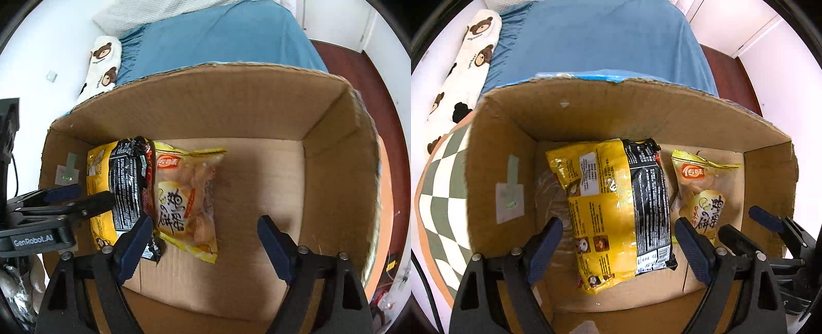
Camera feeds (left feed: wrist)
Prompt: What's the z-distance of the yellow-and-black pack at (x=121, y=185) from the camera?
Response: Around 15.9cm

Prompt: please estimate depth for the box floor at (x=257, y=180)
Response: Around 16.1cm

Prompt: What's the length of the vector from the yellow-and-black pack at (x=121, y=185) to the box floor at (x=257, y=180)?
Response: Around 14.8cm

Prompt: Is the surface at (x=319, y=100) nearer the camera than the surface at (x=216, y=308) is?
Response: Yes

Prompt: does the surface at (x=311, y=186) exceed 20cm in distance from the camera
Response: No

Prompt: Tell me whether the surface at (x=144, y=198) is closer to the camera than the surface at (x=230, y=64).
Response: No

